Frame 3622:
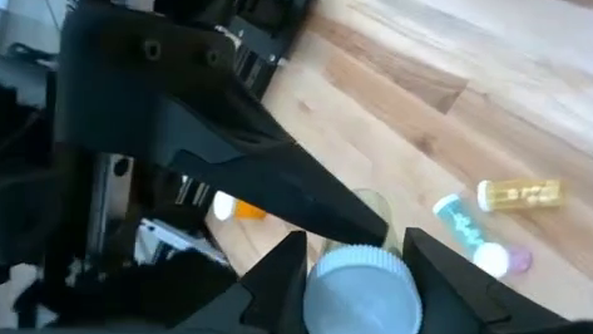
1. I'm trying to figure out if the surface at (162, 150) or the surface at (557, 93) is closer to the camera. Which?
surface at (162, 150)
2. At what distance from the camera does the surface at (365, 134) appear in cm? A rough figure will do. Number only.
48
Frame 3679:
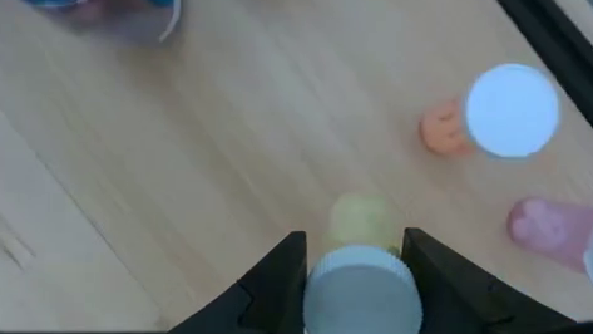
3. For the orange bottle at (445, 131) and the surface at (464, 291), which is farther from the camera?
orange bottle at (445, 131)
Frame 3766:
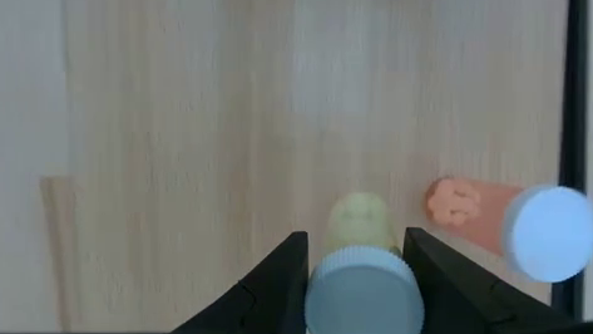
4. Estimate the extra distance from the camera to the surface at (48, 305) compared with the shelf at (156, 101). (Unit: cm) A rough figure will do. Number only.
4
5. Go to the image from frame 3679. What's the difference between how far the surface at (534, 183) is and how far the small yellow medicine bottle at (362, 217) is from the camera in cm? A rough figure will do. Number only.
2
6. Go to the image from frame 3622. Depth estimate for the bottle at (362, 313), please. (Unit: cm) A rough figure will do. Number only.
8
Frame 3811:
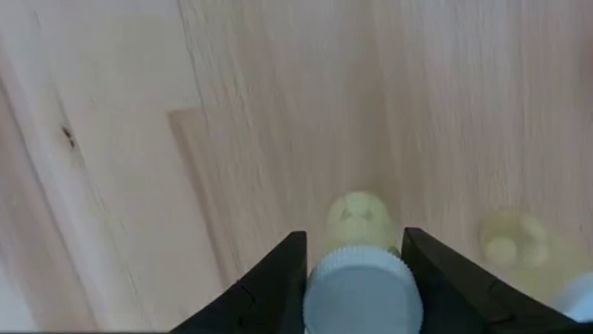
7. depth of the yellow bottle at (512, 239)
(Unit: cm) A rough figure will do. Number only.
14
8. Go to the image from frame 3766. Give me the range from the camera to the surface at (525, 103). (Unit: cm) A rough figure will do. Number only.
17
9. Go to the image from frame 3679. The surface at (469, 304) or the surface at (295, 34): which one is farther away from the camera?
surface at (295, 34)
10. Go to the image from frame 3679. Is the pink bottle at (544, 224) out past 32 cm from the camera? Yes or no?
No
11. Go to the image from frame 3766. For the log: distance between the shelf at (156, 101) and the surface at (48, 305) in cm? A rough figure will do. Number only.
12
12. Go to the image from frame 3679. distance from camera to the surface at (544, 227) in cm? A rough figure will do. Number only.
15
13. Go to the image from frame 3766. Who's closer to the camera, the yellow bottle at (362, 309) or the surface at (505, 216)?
yellow bottle at (362, 309)
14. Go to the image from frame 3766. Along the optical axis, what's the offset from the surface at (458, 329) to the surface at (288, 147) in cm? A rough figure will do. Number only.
9
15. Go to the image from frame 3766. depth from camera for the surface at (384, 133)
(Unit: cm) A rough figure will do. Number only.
16
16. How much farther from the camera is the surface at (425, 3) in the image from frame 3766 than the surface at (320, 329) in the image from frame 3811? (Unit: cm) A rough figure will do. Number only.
7
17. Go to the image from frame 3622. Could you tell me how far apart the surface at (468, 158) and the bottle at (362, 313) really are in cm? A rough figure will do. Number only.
34
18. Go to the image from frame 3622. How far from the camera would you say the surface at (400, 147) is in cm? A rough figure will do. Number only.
44
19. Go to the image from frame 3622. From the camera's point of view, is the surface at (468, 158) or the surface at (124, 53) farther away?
surface at (468, 158)
